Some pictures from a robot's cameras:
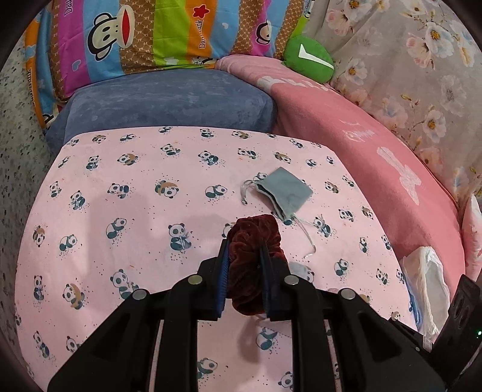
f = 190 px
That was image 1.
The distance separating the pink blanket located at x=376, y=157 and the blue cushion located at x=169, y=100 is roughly 60.2 centimeters.
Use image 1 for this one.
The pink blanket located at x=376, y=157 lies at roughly 42.4 centimeters from the camera.
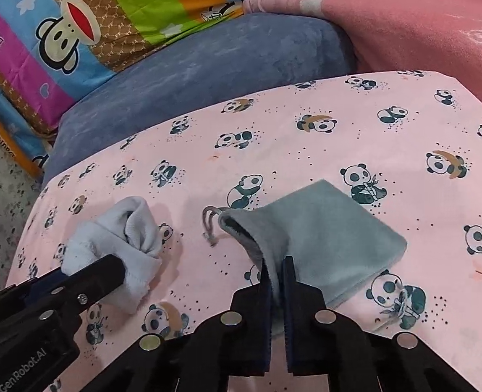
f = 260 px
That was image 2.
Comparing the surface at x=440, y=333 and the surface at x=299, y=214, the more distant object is the surface at x=299, y=214.
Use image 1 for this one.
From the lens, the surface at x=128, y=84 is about 45.4 centimeters away.
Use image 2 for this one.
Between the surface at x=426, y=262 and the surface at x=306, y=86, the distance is 22.0 centimeters.
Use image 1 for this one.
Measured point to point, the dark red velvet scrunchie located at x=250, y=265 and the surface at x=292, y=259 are 13.4 centimeters apart.
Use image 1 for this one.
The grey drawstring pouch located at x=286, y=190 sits 28.4 centimeters from the camera.
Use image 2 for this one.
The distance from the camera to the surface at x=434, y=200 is 13.4 centimeters.
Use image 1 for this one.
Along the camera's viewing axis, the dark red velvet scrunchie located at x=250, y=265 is 10.9 centimeters out.
